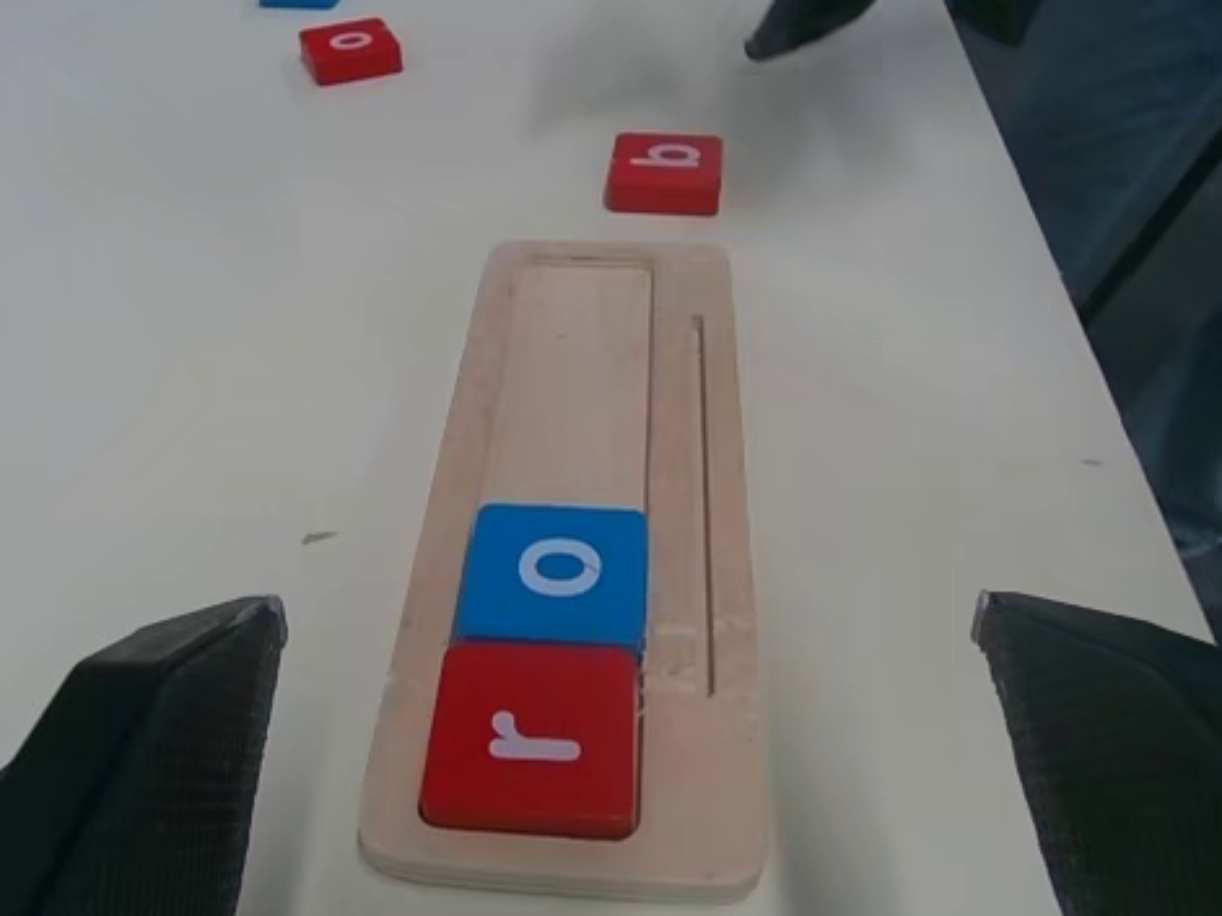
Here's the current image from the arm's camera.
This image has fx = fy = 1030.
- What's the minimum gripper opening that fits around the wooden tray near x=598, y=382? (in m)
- 0.056m
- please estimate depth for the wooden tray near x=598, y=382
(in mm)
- 208mm
